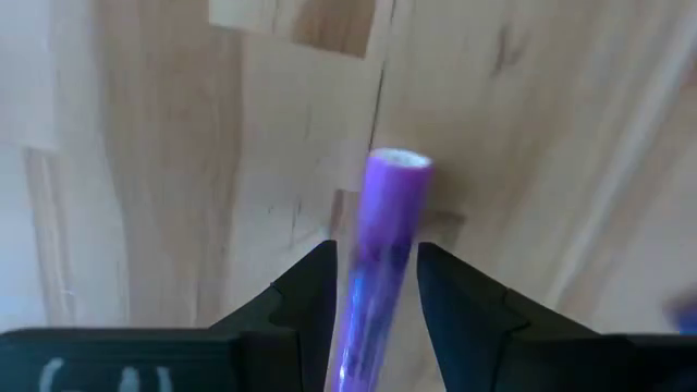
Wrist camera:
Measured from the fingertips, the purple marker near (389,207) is 1.7 cm away.
